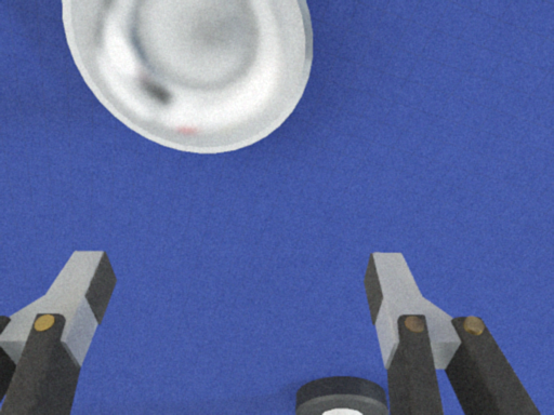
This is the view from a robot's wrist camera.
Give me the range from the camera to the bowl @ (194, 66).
18.1 centimetres
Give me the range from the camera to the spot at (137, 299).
30.6 centimetres
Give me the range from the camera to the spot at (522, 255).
25.9 centimetres
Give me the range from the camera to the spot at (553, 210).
23.3 centimetres
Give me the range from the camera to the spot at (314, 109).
19.7 centimetres
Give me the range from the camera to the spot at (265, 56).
17.5 centimetres
